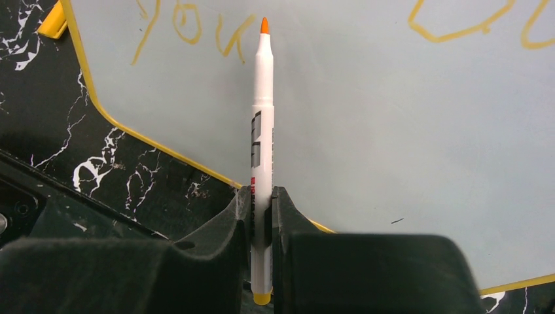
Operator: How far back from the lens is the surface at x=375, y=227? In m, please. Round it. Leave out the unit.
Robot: 0.21
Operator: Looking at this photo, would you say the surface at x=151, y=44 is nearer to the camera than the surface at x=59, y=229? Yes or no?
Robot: yes
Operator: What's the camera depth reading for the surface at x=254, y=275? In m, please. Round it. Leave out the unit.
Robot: 0.11
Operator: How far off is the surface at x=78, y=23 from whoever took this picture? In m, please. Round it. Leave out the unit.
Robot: 0.17
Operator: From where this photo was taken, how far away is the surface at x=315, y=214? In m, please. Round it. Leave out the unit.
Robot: 0.23
